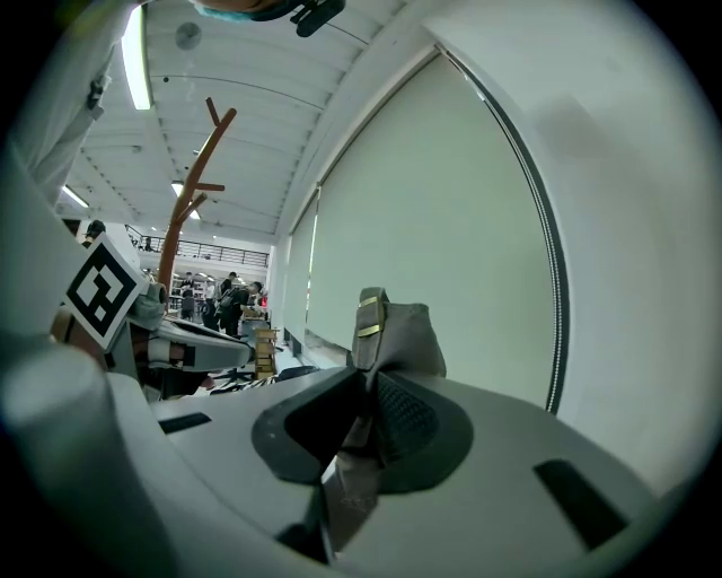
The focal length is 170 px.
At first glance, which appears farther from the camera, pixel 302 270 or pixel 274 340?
pixel 274 340

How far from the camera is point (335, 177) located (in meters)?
1.49

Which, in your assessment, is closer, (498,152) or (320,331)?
(498,152)

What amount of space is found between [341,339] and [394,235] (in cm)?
64.4

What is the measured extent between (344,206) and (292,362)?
2007 millimetres

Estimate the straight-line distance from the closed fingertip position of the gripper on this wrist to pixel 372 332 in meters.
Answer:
0.03

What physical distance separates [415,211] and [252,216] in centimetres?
380.4

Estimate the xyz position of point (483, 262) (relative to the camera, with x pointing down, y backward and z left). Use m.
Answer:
(-0.055, -0.389, -0.308)

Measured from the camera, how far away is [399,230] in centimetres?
67.1

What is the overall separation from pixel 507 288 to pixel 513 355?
0.510 ft

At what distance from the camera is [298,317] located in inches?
75.60

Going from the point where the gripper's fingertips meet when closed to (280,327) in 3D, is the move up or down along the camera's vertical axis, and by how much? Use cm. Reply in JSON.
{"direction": "down", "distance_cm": 80.6}

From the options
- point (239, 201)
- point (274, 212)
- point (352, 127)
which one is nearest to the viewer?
point (352, 127)

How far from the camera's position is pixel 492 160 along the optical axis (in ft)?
1.19

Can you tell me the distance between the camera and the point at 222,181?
6.484ft

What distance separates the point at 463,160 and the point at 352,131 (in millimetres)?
1235

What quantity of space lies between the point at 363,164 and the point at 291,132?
123.7 centimetres

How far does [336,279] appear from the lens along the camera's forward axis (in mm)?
1122

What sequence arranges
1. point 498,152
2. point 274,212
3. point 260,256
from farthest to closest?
point 260,256 → point 274,212 → point 498,152

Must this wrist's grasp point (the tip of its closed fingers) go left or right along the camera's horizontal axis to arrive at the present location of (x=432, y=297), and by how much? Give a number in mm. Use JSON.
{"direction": "right", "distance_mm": 218}

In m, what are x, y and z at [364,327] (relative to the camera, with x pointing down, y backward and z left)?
(0.030, -0.112, 0.000)

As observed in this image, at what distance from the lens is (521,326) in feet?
0.96

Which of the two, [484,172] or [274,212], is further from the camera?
[274,212]

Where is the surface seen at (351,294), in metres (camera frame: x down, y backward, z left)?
(0.057, -0.929, 0.075)

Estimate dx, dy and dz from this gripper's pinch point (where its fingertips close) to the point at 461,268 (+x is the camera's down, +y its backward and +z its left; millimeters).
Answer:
(-97, -332, -279)

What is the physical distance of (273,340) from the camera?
8.419 ft

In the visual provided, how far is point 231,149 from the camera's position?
1.47m
